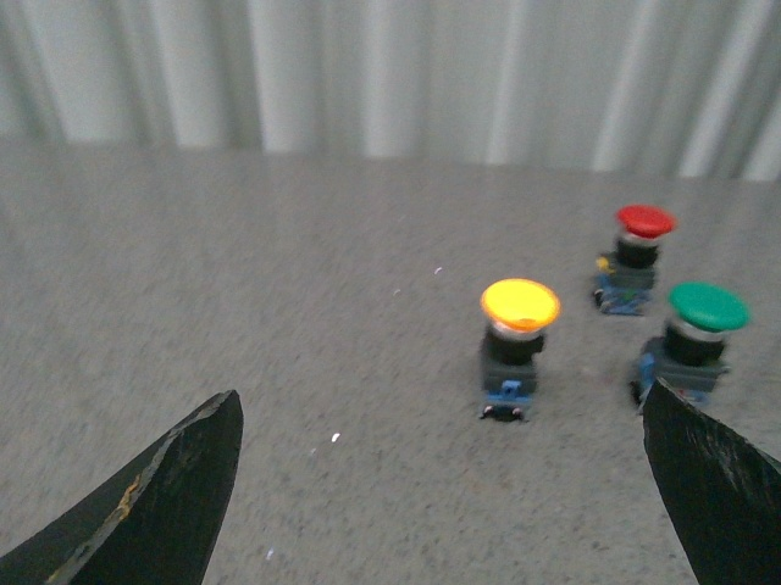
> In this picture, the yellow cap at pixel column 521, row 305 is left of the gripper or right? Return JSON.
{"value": "right"}
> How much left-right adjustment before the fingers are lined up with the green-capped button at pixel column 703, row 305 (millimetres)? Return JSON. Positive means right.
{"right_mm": 152}
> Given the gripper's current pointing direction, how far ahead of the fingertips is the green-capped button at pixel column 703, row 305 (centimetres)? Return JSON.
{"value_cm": 13.5}
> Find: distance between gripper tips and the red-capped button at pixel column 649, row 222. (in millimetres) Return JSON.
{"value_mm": 286}
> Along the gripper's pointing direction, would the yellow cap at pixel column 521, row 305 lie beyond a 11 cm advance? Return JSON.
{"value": true}
